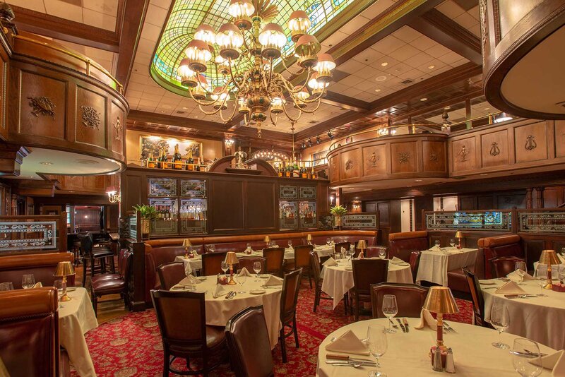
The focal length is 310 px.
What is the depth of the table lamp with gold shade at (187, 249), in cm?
613.3
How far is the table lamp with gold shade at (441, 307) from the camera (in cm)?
158.2
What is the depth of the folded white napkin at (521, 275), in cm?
352.5
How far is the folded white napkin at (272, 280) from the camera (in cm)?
355.5
